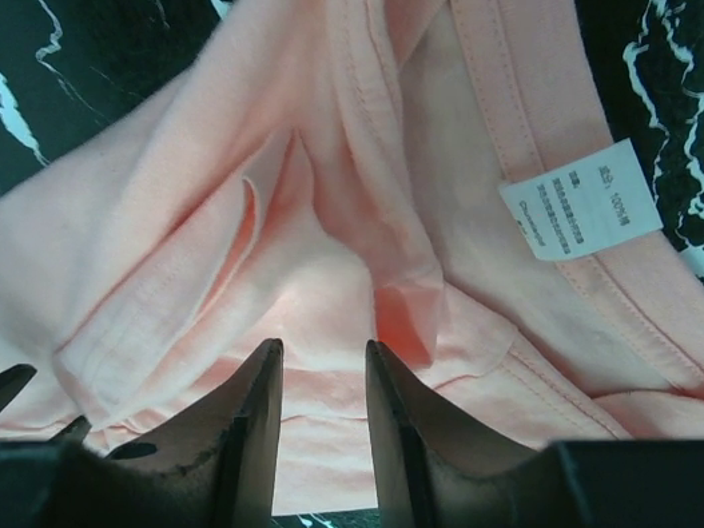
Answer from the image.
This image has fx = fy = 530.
What depth would a depth sensor at the camera report for the white label located at x=577, y=219? (Unit: cm) Leave out the unit.
14.1

Can you tell how far the shirt located at x=297, y=251 is from the camera? (Unit: cm) Leave out the unit.
16.1

Can you tell how far the surface at x=254, y=2 is from the camera? (Unit: cm) Leave out the unit.
13.0

distance the white label located at x=577, y=219 and the surface at x=448, y=2
(Unit: cm) Leave out the unit.
6.5

